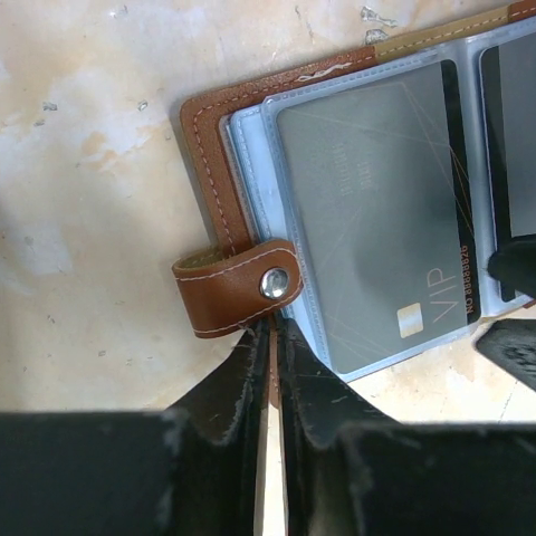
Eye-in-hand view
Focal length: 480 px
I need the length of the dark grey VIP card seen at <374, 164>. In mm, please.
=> 87 mm
